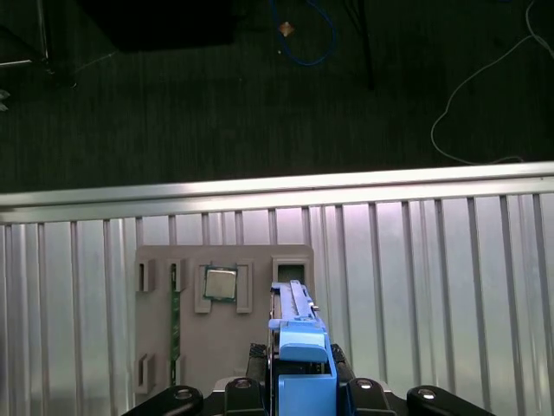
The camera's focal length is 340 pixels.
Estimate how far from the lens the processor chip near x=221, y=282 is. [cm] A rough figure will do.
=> Estimated at 39cm.
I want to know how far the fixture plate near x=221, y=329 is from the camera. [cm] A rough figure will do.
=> About 39cm from the camera.
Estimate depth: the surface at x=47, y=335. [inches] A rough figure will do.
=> Somewhere near 16in.
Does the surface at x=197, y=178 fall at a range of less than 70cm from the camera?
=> No
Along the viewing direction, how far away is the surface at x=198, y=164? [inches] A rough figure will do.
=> The surface at x=198, y=164 sits about 48in away.
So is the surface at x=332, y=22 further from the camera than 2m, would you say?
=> No
